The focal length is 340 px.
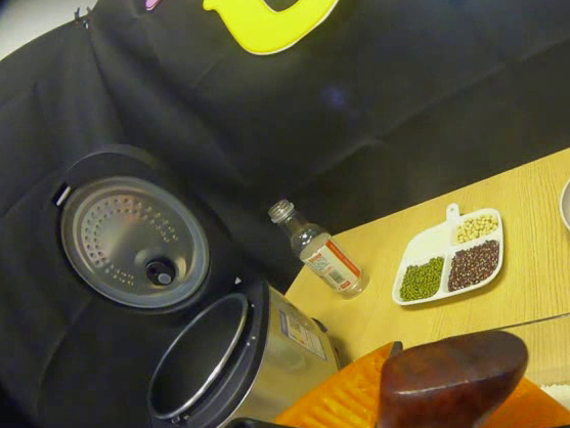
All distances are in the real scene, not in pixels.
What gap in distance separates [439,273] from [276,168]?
0.47 m

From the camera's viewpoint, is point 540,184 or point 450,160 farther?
point 450,160

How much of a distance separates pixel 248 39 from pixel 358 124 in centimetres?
30.8

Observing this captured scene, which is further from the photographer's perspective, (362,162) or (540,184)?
(362,162)

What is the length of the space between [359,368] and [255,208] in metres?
0.75

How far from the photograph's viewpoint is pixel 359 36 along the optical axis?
1.589 ft

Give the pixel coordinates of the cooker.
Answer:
(219, 366)

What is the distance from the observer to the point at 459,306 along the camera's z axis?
32.0 cm

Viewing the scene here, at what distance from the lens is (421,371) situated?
0.06m

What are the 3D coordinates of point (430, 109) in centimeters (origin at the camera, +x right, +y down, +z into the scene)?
(23.7, -20.9, 49.5)

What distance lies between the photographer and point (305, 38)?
1.745ft

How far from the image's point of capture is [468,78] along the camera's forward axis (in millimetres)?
428

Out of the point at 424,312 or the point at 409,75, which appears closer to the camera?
the point at 424,312

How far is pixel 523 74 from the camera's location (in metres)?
0.37

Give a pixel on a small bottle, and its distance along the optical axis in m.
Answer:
[316,253], 0.488 m

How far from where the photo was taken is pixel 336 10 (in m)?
0.48

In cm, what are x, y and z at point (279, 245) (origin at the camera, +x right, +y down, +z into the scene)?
(-1.6, 9.3, 87.9)

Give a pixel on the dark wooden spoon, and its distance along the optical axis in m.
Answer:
(443, 391), 0.052 m

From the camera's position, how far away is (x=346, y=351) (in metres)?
0.41

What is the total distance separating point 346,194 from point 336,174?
0.178 ft
